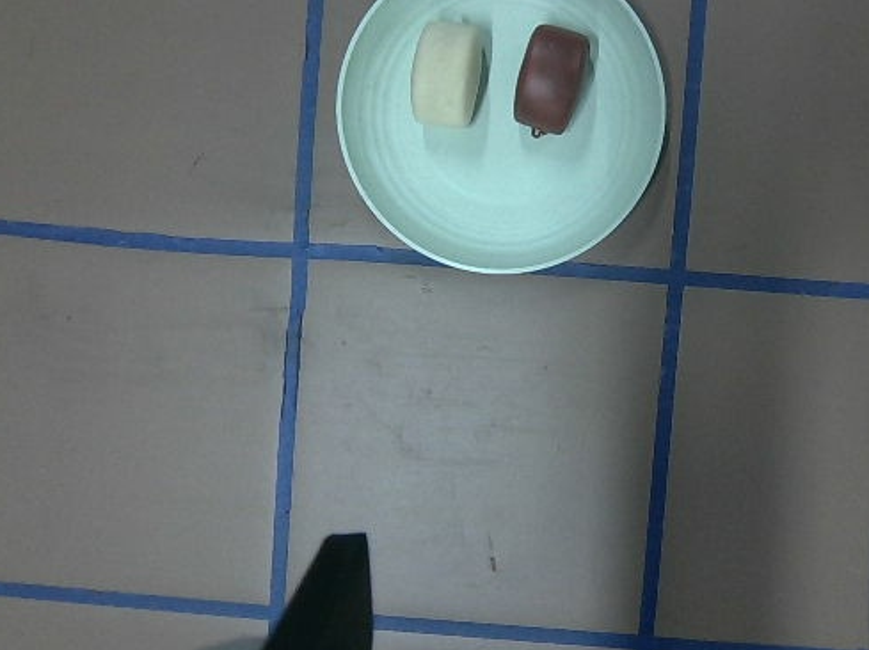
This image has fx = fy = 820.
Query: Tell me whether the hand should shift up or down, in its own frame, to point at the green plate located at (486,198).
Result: Up.
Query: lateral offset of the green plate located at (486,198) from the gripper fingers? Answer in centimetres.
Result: Left 5.5 cm.
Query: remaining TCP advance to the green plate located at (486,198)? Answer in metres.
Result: Around 0.371 m.
